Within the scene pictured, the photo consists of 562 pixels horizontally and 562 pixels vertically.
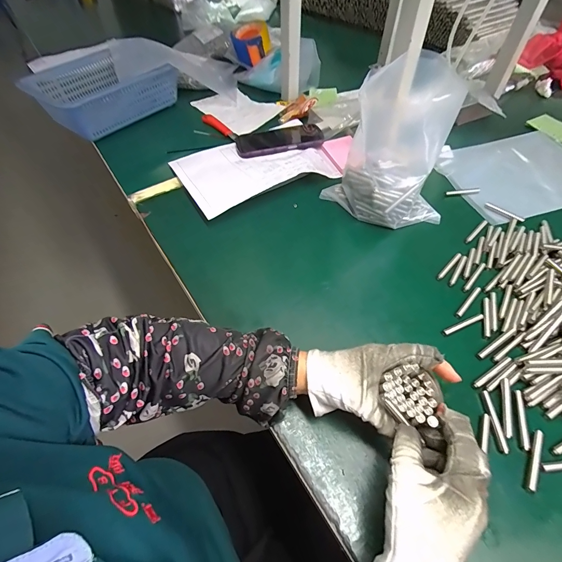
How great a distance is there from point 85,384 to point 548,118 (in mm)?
946

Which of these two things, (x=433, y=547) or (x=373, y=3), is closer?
(x=433, y=547)

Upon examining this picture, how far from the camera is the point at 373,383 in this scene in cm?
29.6

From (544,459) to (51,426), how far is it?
1.378 ft

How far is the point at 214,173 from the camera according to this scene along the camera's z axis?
0.619 m

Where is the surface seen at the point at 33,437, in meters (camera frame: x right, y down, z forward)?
(-0.156, 0.099, 0.201)

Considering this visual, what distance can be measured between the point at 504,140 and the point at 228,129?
565 mm

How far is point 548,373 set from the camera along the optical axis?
35.4 centimetres

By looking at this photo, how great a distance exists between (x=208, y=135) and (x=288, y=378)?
598 millimetres

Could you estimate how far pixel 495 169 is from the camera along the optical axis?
60.9 centimetres

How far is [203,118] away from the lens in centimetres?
73.4

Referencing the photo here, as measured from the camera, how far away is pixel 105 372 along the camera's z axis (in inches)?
10.11

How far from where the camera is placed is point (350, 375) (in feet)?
0.984

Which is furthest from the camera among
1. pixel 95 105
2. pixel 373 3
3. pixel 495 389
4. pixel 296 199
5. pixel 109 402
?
pixel 373 3

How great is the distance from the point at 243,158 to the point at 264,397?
19.09 inches

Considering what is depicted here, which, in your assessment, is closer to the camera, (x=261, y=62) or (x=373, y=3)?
(x=261, y=62)

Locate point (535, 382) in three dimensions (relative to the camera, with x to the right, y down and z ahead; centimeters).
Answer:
(27.0, 10.8, 35.2)

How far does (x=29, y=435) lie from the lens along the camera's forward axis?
0.199 meters

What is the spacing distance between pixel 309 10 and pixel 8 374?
1632 mm

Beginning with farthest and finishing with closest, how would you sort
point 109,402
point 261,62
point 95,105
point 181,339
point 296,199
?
1. point 261,62
2. point 95,105
3. point 296,199
4. point 181,339
5. point 109,402

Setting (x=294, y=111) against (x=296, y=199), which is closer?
(x=296, y=199)

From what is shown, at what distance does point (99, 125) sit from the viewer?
0.695 meters

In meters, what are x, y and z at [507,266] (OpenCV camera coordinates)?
(0.309, -0.019, 0.451)
